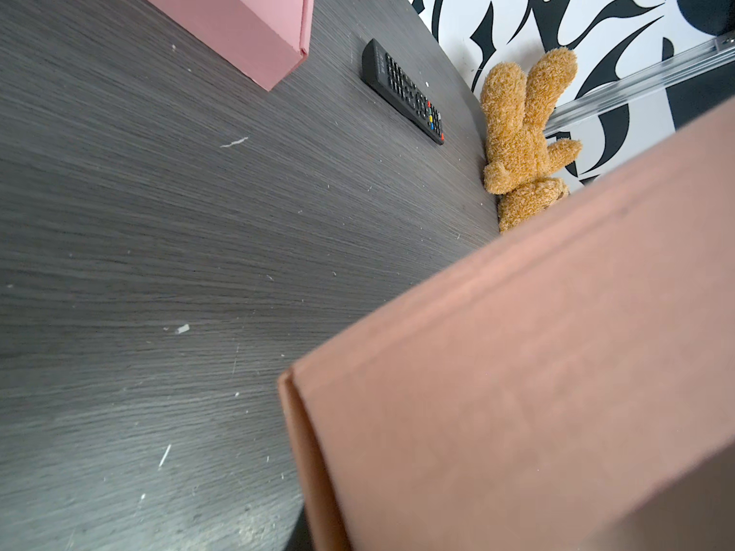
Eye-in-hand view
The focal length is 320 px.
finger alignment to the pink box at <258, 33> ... left: 6.1 cm, then up: 12.4 cm
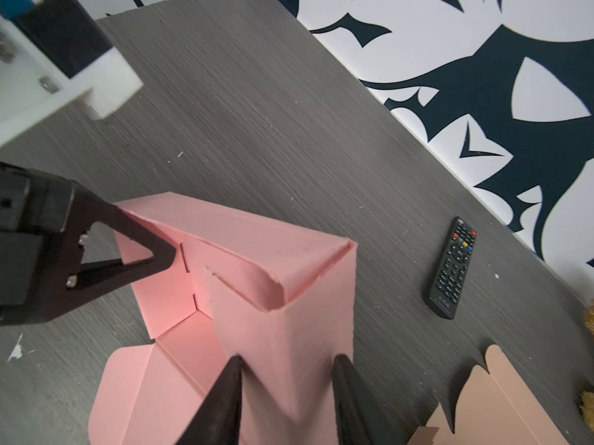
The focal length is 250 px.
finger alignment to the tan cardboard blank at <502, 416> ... right: 28.7 cm, then down: 27.5 cm
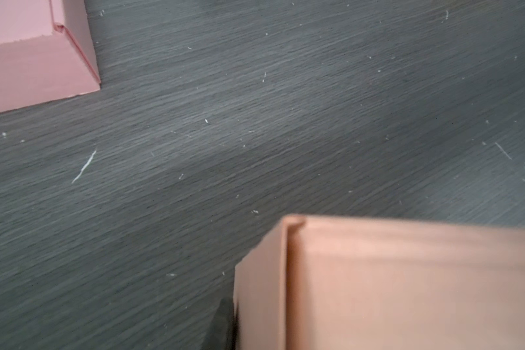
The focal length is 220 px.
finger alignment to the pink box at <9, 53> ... left: 12.7 cm, then up: 9.5 cm
